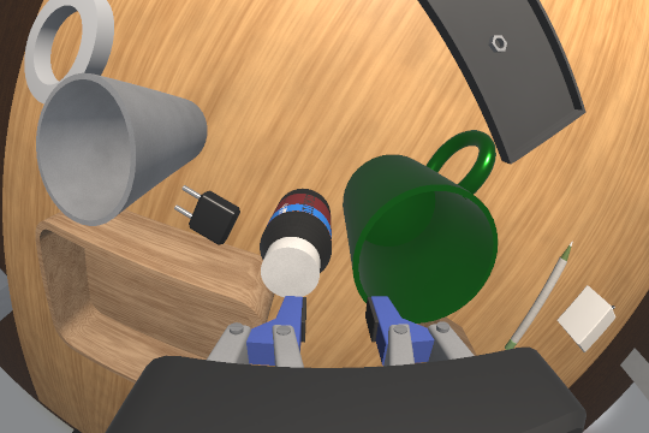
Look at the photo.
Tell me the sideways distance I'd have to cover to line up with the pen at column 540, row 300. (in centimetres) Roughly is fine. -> right: 23 cm
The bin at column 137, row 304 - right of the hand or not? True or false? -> false
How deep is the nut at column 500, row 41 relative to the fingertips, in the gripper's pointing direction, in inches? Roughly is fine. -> 4 in
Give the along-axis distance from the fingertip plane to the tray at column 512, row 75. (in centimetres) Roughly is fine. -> 11 cm
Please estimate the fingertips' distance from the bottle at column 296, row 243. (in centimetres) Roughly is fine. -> 4 cm
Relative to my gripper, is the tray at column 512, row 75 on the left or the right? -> right
